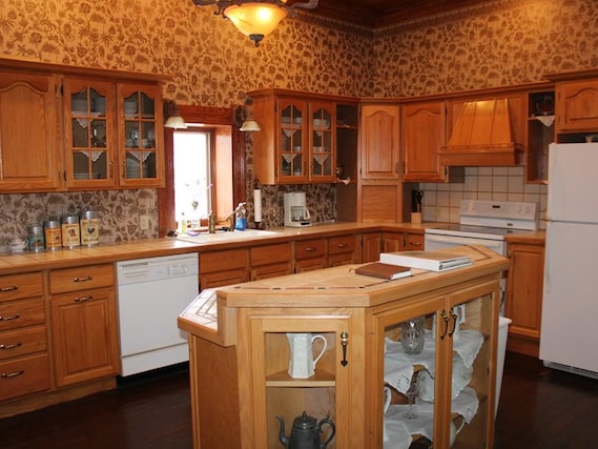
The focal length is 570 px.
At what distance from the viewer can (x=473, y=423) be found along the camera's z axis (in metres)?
2.81

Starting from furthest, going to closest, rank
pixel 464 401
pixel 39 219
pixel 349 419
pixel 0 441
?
pixel 39 219, pixel 0 441, pixel 464 401, pixel 349 419

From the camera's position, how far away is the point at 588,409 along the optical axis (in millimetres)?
3619

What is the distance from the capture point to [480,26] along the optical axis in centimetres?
551

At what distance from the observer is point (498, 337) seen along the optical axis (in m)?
2.96

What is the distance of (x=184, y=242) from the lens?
4471 mm

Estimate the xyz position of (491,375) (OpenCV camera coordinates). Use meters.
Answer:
(0.95, 0.74, 2.80)

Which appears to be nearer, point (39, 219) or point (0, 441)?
point (0, 441)

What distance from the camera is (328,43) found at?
19.8 feet

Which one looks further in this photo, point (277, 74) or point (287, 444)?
point (277, 74)

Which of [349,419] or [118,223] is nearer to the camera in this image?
[349,419]

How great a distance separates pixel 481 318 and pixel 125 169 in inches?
109

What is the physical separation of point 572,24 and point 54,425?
198 inches

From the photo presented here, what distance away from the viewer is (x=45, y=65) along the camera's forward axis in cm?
380

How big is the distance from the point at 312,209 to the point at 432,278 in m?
3.70

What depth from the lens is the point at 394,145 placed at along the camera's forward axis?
5725 mm

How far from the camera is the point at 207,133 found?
529 centimetres

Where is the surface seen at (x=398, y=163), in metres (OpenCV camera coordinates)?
(1.00, -0.61, 5.72)

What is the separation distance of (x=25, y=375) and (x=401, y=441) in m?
2.47

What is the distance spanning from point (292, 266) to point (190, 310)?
2548mm

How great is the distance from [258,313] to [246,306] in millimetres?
52

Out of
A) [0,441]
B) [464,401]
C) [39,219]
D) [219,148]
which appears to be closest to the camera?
[464,401]

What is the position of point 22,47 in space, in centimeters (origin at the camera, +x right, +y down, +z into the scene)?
(-193, -124, 405)
